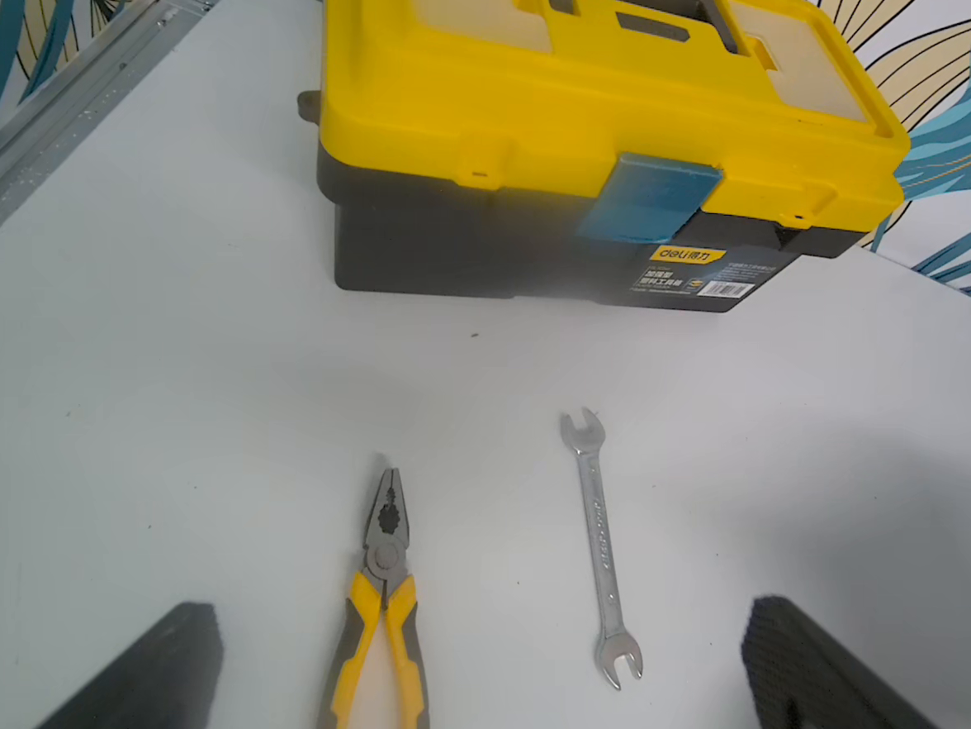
To be level with the yellow toolbox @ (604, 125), the gripper must still advance 22.0 centimeters.
The small wrench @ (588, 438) is at a depth of 37.3 centimeters.
Lining the jaws up with the yellow toolbox requires a translation of 6.2 centimeters right and 3.8 centimeters up.
The left/right gap between the gripper fingers and the small wrench measures 7.3 centimeters right.
